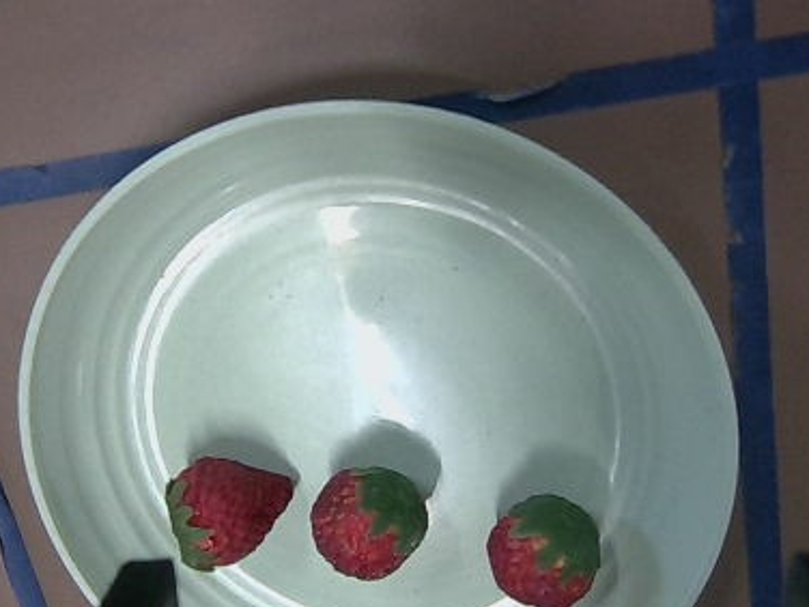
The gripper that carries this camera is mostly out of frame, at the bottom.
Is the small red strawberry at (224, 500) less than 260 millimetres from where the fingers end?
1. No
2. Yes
2
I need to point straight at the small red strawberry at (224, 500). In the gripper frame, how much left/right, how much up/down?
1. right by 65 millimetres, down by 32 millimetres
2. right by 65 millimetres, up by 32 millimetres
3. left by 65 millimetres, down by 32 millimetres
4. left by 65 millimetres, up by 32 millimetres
3
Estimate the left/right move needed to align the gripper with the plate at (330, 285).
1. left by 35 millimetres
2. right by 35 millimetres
1
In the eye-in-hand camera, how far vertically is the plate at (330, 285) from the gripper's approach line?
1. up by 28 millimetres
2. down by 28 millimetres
1
